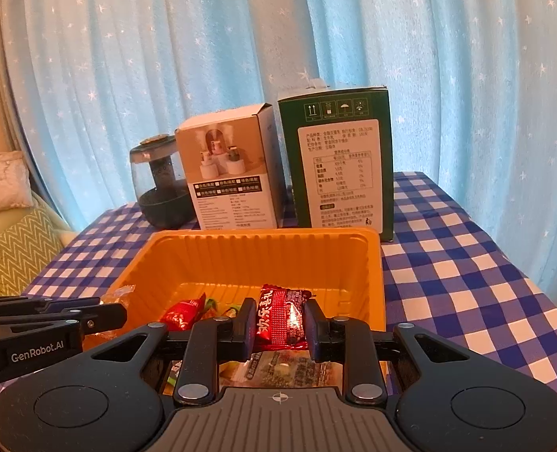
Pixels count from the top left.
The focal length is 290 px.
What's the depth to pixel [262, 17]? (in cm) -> roughly 47.4 cm
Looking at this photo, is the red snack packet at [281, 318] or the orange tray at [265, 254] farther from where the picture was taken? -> the orange tray
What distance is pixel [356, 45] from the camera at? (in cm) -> roughly 54.8 cm
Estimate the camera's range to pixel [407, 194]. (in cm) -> roughly 49.7 cm
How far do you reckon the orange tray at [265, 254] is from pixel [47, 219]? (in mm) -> roughly 1214 mm
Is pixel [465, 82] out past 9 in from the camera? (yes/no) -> yes
